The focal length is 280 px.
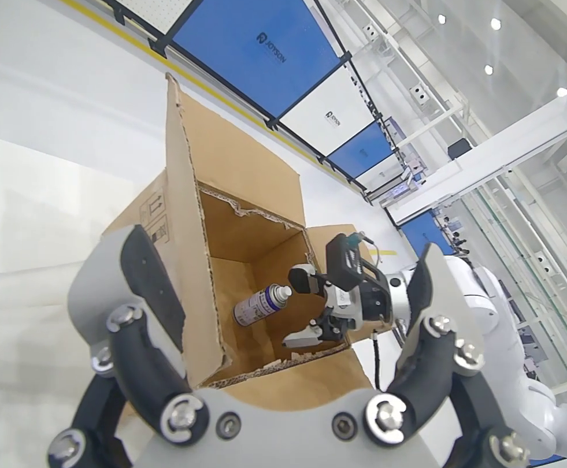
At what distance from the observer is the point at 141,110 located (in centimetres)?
157.6

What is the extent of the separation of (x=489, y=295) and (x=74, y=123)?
5.102 feet

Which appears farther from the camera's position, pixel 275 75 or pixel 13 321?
pixel 275 75

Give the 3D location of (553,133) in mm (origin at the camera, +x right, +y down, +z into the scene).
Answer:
(4921, -1838, 4661)

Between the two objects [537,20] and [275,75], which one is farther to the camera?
[537,20]

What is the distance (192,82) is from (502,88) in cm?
713.5

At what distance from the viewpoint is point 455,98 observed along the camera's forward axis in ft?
21.178

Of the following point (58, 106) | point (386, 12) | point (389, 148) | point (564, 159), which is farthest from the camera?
point (386, 12)

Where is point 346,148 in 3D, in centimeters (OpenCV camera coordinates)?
(92.5, -125.9, 403.0)

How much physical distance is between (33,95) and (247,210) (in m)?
1.287

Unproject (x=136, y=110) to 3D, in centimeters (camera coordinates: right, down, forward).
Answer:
(-84.2, -70.6, 154.5)

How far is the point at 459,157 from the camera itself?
5.669 metres

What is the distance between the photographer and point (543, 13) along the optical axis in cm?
437.8

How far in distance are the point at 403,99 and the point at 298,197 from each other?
7519mm

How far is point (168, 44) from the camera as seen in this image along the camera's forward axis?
2004 mm

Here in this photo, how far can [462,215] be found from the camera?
7406mm

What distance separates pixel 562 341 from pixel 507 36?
7.122 m

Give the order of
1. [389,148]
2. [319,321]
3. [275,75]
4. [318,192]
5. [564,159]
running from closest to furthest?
[319,321], [275,75], [318,192], [389,148], [564,159]

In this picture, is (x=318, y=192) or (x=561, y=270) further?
(x=561, y=270)

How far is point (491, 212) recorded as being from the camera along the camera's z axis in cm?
703.6

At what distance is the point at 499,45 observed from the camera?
18.182ft

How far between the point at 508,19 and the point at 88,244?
7.946 meters

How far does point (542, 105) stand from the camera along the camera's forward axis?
5.394 meters
